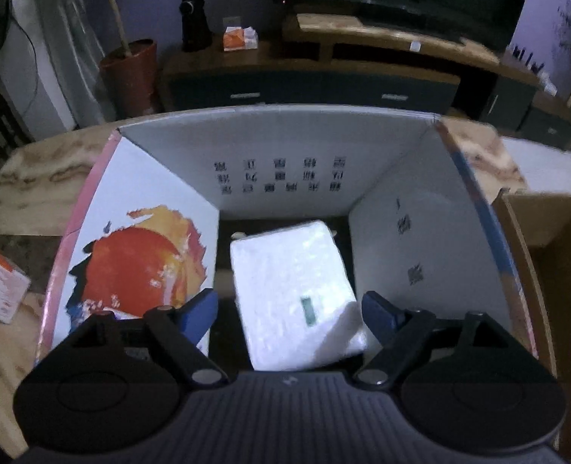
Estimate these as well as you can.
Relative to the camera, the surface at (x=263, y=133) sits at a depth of 0.17 m.
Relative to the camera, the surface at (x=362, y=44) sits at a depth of 0.84 m.
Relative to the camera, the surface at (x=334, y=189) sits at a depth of 0.22 m.
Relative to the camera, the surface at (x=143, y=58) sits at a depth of 0.88 m.
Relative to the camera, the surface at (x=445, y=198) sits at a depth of 0.13 m.
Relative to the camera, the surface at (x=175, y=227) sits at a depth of 0.19 m.
